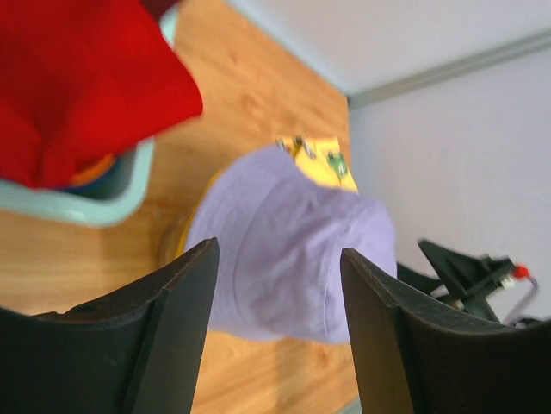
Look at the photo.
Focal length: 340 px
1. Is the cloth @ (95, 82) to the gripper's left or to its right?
Left
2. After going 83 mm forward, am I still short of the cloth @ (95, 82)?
Yes
